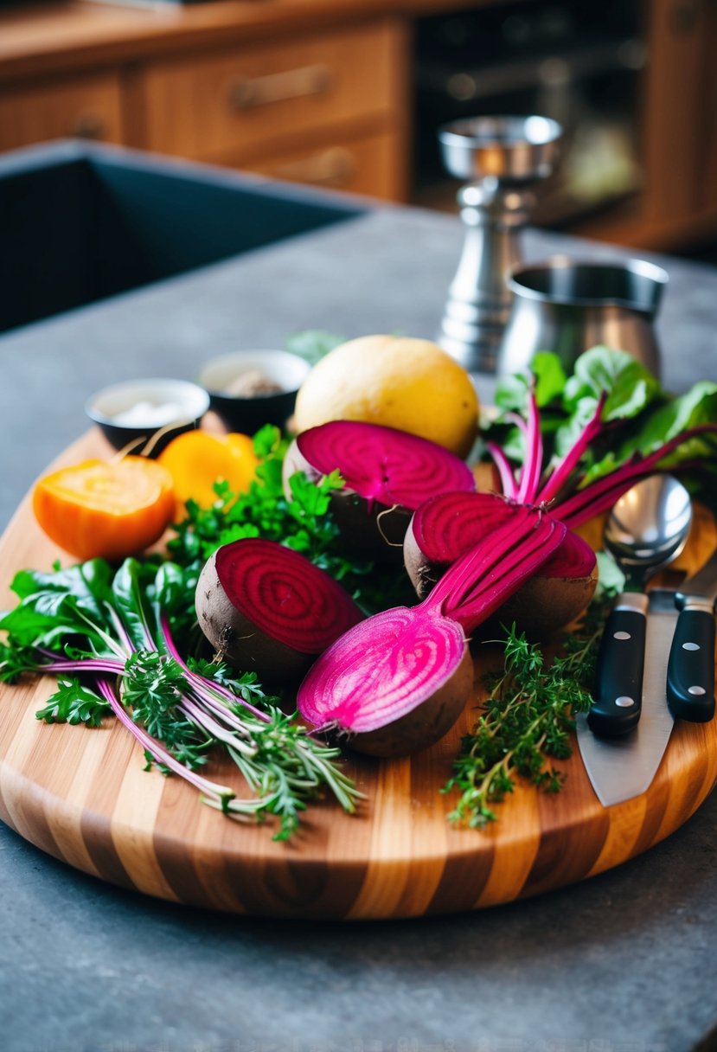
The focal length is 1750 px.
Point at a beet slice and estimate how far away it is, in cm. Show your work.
Pixel: (422, 647)
Edge pixels: (340, 729), (550, 519)
Size in the image = sqrt((550 - 340)^2 + (729 - 519)^2) = 297 px
True size: about 12.5 cm
Depth = focal length * true size / size in the image = 1750 * 12.5 / 297 = 73.7 cm
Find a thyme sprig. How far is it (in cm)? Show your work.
Pixel: (525, 721)
Edge pixels: (464, 824), (600, 599)
Size in the image = sqrt((600 - 464)^2 + (824 - 599)^2) = 263 px
True size: about 11.0 cm
Depth = focal length * true size / size in the image = 1750 * 11.0 / 263 = 73.2 cm
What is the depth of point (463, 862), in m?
0.685
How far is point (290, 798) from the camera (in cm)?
69.3
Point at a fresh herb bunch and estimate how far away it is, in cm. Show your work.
Pixel: (285, 526)
Edge pixels: (188, 501), (409, 583)
Size in the image = sqrt((409 - 188)^2 + (583 - 501)^2) = 236 px
True size: about 11.4 cm
Depth = focal length * true size / size in the image = 1750 * 11.4 / 236 = 84.5 cm
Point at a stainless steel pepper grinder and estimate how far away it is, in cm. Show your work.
Pixel: (490, 223)
Edge pixels: (467, 368), (507, 118)
Size in the image = sqrt((507 - 467)^2 + (368 - 118)^2) = 253 px
True size: about 17.1 cm
Depth = focal length * true size / size in the image = 1750 * 17.1 / 253 = 118.3 cm
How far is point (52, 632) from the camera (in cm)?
79.1
